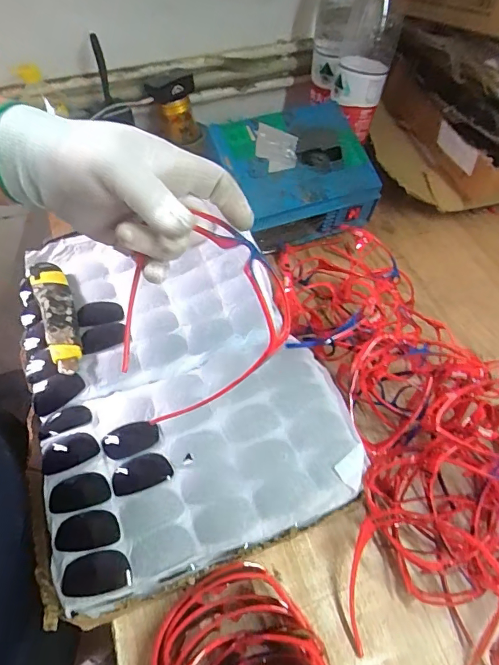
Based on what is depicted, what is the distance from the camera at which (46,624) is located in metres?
0.384

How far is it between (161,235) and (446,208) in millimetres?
637

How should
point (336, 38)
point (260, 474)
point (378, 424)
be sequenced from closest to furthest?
point (260, 474) < point (378, 424) < point (336, 38)

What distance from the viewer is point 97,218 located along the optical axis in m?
0.286

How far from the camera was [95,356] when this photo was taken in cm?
47.1

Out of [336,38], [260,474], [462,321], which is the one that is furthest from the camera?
[336,38]

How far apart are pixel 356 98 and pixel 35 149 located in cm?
65.3

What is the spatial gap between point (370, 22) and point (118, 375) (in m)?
0.740

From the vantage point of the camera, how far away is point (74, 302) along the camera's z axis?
1.640 feet

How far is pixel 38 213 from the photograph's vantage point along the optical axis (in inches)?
35.60

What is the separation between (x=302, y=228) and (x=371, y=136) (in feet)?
0.880

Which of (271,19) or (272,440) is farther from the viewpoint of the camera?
(271,19)

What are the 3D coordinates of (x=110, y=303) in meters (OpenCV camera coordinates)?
(-0.167, -0.034, 0.516)

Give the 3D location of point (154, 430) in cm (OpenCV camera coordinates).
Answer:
(-9.6, 9.8, 43.2)

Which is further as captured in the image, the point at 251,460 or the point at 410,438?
the point at 410,438

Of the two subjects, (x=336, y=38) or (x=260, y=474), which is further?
(x=336, y=38)

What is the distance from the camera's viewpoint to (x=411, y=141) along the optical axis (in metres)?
0.789

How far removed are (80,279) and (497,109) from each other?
0.666 meters

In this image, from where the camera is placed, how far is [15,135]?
263mm

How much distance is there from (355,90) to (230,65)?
0.235 metres

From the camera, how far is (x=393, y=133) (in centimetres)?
80.8

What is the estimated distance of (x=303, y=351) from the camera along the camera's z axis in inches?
18.36

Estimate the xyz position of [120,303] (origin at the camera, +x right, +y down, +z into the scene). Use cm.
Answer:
(-15.6, -3.5, 52.0)
